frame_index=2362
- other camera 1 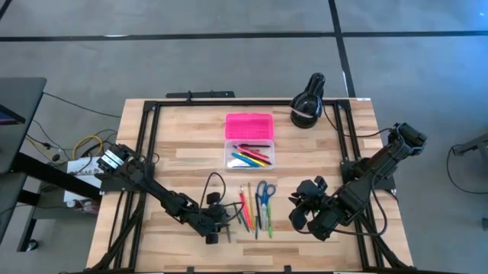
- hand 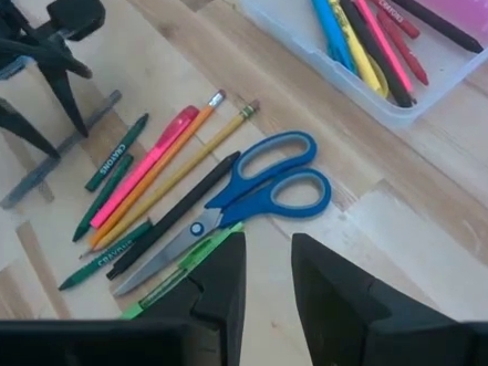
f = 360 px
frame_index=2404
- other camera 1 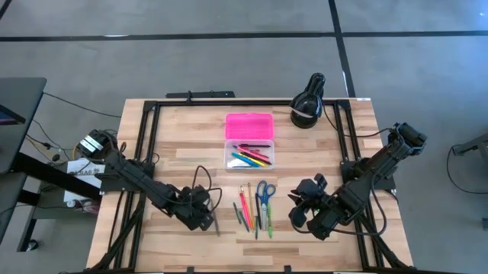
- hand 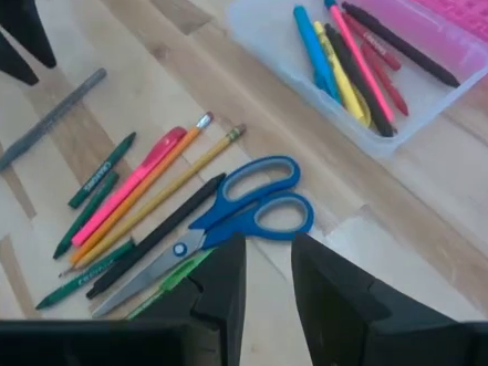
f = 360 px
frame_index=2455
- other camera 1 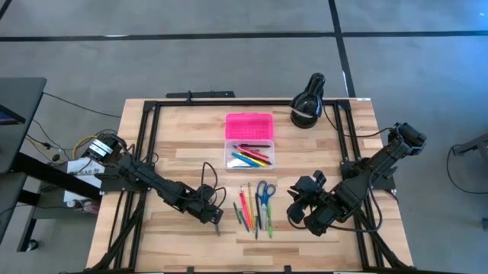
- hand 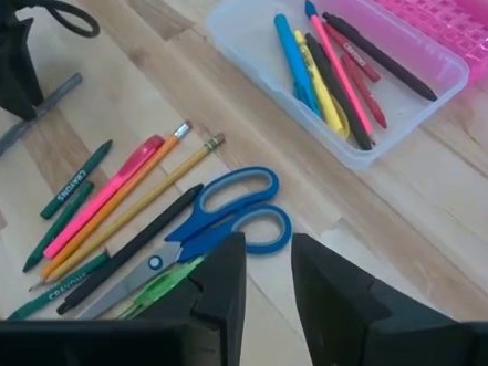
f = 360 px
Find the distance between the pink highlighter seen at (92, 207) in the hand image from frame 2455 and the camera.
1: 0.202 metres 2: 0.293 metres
2
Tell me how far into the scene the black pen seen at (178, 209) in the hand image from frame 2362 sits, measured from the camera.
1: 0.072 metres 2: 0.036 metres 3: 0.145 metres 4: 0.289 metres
4
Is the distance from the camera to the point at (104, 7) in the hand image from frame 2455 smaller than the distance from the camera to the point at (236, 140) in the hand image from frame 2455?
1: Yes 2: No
2
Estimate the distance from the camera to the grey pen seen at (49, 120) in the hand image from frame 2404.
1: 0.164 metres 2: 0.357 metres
2
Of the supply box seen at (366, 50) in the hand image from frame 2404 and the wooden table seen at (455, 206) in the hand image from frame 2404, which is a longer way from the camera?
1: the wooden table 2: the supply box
2
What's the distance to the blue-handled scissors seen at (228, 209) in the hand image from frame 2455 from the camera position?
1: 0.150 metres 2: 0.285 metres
2
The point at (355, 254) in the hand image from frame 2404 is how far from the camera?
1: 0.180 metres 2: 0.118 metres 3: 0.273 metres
3
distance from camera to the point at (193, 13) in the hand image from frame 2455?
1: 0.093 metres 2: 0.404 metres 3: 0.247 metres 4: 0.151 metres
2
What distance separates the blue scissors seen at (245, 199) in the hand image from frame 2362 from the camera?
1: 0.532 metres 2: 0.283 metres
2
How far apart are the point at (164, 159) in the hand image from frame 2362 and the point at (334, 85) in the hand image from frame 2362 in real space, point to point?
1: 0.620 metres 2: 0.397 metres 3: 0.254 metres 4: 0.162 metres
4
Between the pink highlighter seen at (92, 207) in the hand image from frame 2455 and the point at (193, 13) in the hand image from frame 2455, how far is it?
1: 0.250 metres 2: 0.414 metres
1
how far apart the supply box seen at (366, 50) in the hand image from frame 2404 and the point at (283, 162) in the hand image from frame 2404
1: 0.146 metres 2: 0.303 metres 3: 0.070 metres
1
